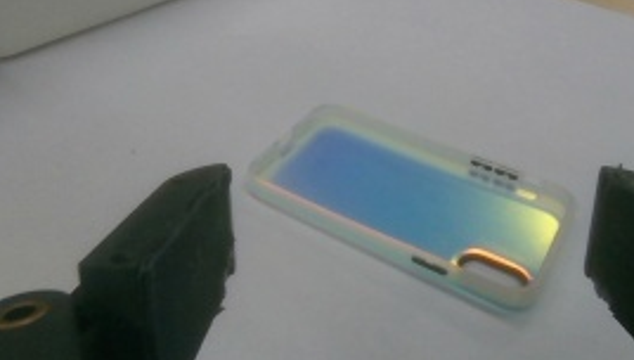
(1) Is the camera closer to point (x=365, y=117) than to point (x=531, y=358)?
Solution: no
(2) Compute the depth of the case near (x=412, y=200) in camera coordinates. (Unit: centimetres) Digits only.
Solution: 24.4
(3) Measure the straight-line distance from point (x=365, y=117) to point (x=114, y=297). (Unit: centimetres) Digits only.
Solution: 23.6
